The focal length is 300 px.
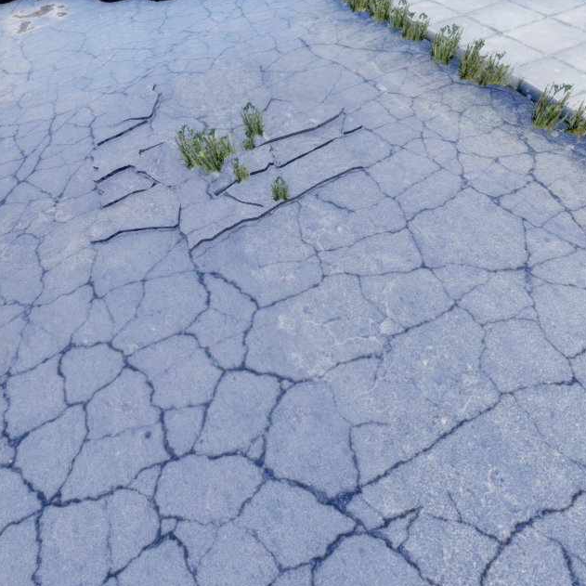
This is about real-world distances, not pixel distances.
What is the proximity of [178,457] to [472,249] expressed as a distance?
326cm

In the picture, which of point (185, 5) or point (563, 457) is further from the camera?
point (185, 5)

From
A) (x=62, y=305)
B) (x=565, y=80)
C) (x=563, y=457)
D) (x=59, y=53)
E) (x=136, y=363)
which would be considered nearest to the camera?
(x=563, y=457)

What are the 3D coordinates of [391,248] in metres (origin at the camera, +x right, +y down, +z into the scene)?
(1.03, -0.46, 3.09)

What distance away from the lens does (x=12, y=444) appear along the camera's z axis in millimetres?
2506

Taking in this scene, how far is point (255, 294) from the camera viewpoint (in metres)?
2.98

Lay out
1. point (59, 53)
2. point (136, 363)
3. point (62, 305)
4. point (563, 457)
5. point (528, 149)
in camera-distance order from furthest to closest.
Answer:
point (59, 53) > point (528, 149) > point (62, 305) > point (136, 363) > point (563, 457)

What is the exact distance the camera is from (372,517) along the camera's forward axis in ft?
6.59

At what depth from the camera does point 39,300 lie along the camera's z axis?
324 cm

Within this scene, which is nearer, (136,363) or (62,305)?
(136,363)

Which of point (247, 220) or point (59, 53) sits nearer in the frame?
point (247, 220)

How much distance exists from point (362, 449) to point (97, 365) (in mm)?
2466

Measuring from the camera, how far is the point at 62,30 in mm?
7371

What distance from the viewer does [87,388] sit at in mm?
2680

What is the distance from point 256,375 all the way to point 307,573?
1335 millimetres

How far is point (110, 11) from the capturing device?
770 cm

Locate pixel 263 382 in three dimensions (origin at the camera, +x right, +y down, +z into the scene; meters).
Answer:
(-0.25, 0.76, 2.54)

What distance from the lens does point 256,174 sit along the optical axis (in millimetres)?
3901

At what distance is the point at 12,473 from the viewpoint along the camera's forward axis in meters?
2.39

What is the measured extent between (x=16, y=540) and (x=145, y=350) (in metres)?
1.53

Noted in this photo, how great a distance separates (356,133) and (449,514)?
4.27 meters

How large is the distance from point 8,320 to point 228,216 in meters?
2.56

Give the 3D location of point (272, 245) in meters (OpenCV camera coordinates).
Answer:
(-0.22, -0.52, 3.27)
